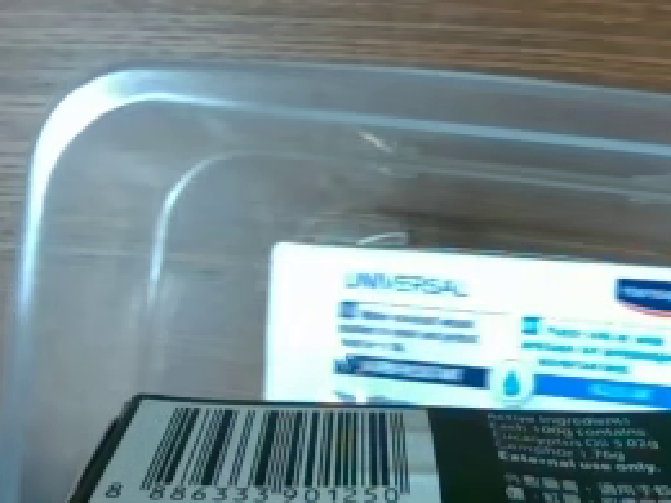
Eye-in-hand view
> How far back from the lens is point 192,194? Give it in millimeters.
Around 242 mm.
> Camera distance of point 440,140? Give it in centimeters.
Around 21.9 cm.
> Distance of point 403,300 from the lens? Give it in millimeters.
Around 142 mm.
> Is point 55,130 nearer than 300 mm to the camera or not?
Yes.
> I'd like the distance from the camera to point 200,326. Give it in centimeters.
Around 23.9 cm.
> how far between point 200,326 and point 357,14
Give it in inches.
Around 3.8 in.
